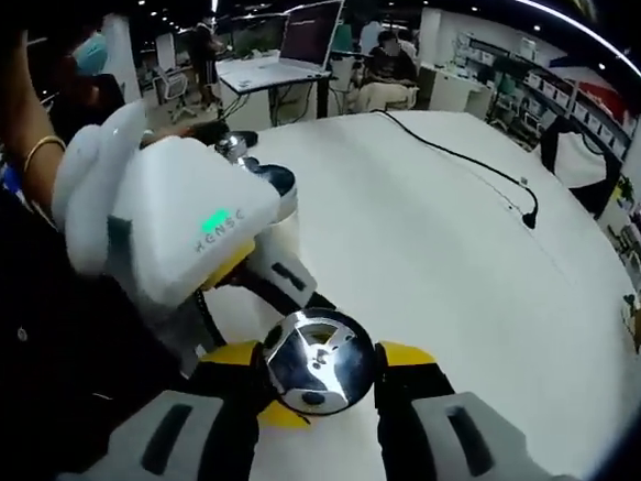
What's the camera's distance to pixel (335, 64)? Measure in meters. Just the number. 1.568
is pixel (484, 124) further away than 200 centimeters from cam no
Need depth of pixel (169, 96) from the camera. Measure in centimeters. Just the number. 239.9
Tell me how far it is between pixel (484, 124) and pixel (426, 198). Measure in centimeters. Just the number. 80.6
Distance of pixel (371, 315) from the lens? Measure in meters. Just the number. 0.232
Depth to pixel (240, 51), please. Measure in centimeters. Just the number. 275.2
